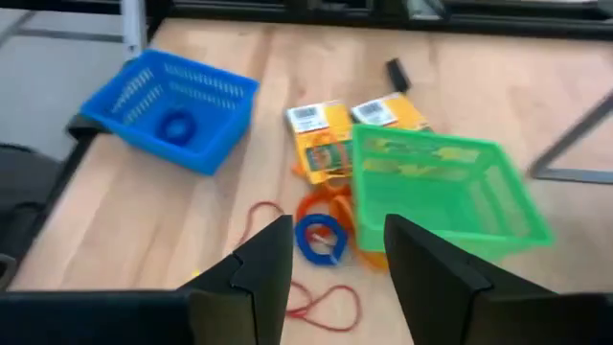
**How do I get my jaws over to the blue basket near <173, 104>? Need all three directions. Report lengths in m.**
Estimate: 0.184 metres left, 0.000 metres up and 0.303 metres forward.

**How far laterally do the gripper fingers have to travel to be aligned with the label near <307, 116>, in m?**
Probably 0.012 metres left.

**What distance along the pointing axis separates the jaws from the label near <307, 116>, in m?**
0.277 metres forward.

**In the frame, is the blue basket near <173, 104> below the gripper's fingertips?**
No.

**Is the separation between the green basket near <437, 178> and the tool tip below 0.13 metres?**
no

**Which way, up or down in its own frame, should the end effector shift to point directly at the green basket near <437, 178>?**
In the tool frame, the vertical direction toward the green basket near <437, 178> is down.

